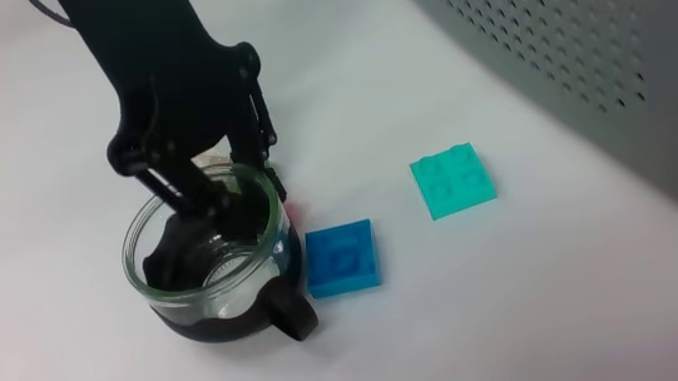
Q: Jaw opening for the teal block at <454, 182> in centimetres?
A: 3.1
Q: Let me know the depth of the teal block at <454, 182>. Measure in centimetres.
A: 36.1
